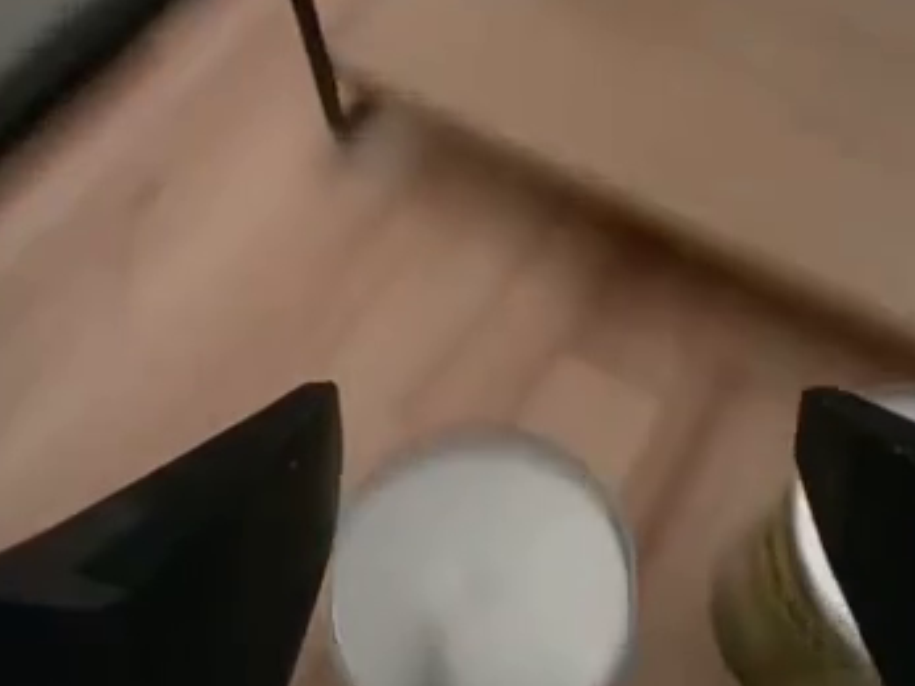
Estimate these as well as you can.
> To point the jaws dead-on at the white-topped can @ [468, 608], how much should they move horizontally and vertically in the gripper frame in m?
Move the gripper 0.018m to the left and 0.067m down.
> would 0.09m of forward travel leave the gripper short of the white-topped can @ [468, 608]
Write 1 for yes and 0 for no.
0
